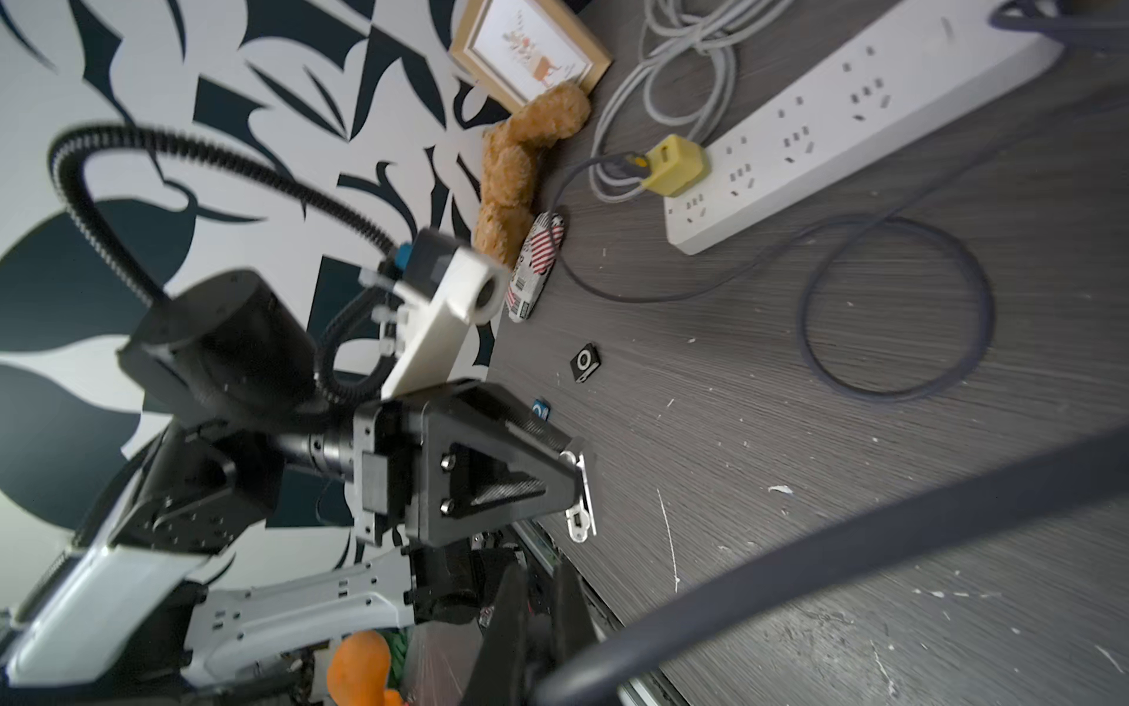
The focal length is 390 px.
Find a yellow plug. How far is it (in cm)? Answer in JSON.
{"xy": [676, 157], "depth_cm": 31.2}
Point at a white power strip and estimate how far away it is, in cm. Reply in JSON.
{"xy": [927, 65], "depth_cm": 22.5}
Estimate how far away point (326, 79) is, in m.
0.568
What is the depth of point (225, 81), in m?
0.514
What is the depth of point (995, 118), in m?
0.220
